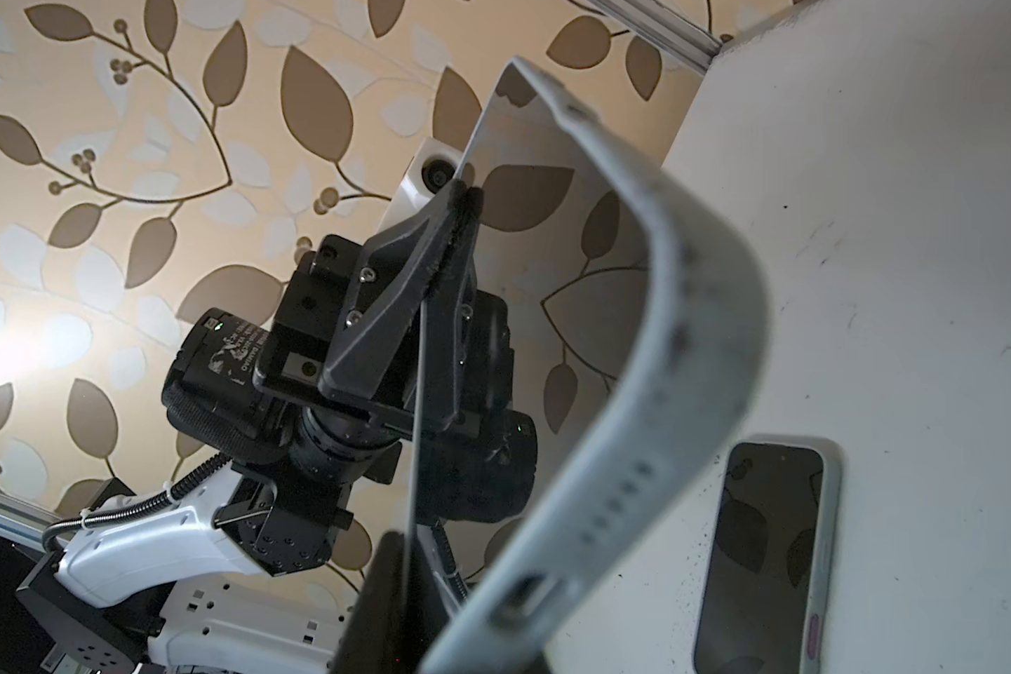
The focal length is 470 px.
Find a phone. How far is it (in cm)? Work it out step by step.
Position in the image: (761, 618)
Opposite edges: (708, 570), (827, 583)
Size in the image = sqrt((827 - 708)^2 + (583 - 570)^2) = 120 px
Actual size: about 7.1 cm
Depth = focal length * actual size / size in the image = 470 * 7.1 / 120 = 27.8 cm
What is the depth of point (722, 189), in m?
0.511
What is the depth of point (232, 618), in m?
0.410
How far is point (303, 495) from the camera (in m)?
0.270
